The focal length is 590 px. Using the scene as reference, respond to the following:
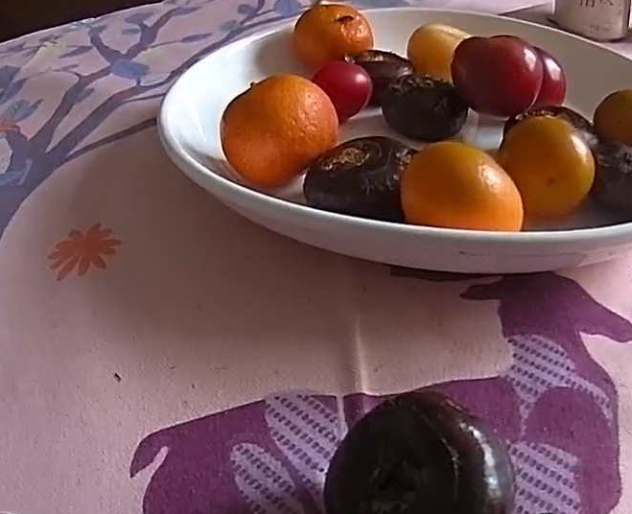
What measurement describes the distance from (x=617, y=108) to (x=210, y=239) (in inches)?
7.17

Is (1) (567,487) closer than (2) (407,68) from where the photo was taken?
Yes

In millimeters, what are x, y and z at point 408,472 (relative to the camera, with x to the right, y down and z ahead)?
(20, 44, 116)

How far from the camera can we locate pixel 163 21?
0.493 m

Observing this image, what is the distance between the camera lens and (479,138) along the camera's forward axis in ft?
0.883

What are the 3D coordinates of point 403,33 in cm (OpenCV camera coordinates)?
(5.6, -14.4, 35.6)

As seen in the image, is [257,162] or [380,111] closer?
[257,162]

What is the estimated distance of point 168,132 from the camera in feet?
0.751

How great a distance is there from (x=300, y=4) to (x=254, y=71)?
0.682ft

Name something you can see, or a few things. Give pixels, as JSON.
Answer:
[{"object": "white bowl", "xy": [188, 140]}, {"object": "loose dark water chestnut", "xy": [418, 487]}]

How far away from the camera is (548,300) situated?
194 mm

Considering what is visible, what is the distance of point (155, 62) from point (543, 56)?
27.8cm

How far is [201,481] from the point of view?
5.79 inches

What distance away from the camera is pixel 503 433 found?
15.3 cm

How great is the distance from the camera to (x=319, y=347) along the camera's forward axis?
18.3 cm

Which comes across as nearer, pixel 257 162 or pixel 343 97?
pixel 257 162

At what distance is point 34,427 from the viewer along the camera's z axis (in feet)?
0.539

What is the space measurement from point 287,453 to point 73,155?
0.743ft
